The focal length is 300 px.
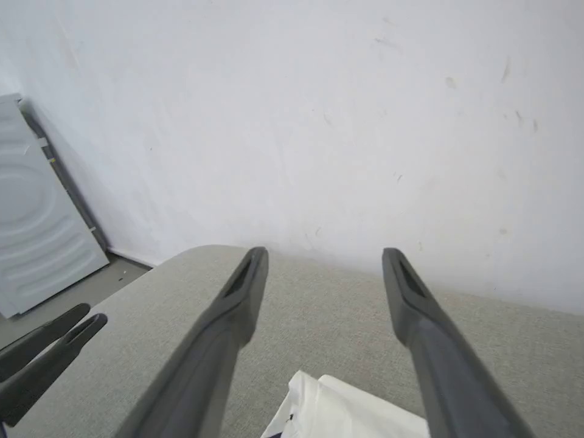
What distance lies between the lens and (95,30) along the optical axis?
2.707ft

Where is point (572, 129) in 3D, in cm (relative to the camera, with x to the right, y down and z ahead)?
(32.3, -10.4, 30.6)

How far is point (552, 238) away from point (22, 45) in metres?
1.780

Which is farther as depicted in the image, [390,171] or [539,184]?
[390,171]

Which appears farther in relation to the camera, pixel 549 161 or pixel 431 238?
pixel 431 238

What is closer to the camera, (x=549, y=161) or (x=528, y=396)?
(x=528, y=396)

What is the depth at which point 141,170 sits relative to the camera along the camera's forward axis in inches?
43.02

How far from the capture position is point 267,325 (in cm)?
38.1

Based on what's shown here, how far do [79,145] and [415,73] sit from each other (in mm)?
1422

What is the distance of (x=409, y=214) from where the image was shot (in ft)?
1.655

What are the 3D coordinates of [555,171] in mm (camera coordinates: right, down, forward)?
(328, -60, 337)

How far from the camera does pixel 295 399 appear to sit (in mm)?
275

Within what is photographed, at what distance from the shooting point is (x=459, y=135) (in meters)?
0.391

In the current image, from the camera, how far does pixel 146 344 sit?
403 millimetres

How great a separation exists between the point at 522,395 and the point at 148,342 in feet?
1.366

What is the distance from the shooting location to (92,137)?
3.985ft

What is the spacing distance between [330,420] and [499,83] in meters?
0.406

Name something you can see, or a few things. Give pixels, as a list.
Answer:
- floor (85,286)
